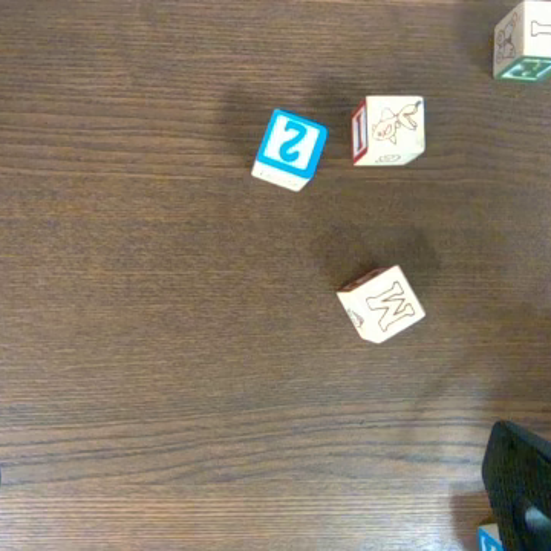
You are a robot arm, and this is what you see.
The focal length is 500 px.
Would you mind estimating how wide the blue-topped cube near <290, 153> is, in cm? I'd say 3.0cm.
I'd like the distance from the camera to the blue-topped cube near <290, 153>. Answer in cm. Its depth is about 25.3cm.
